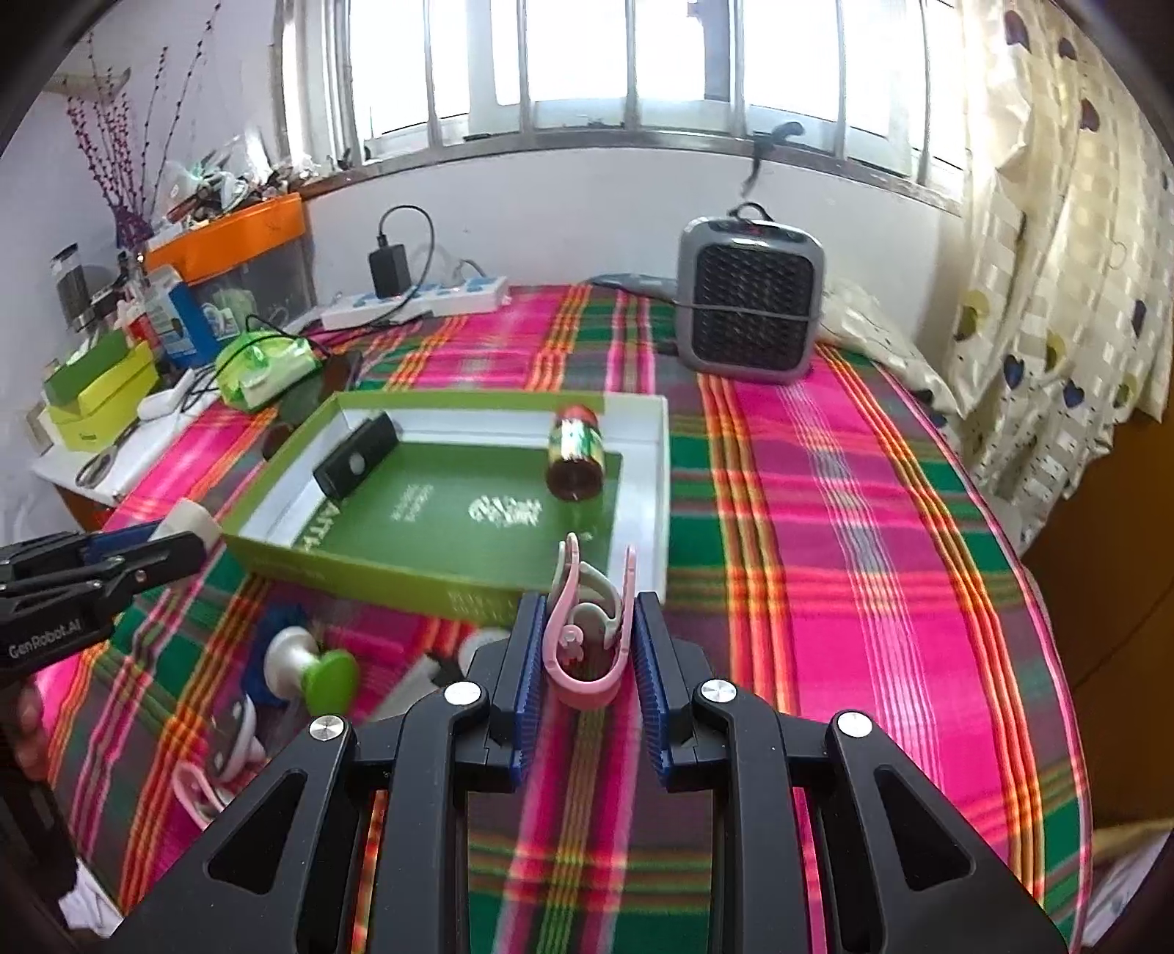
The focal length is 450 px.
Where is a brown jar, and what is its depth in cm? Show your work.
Pixel: (577, 458)
Edge pixels: (548, 452), (604, 452)
Size in pixels = 604 - 548 = 56 px
Real size ~ 2.9 cm
Depth = focal length * real size / size in pixels = 450 * 2.9 / 56 = 23.3 cm
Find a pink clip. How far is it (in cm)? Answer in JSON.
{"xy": [591, 635], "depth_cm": 10.8}
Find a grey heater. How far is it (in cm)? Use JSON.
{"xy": [748, 312], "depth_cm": 30.5}
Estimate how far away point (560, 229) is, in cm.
52.5
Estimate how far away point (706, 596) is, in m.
0.199
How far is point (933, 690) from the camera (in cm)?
14.6
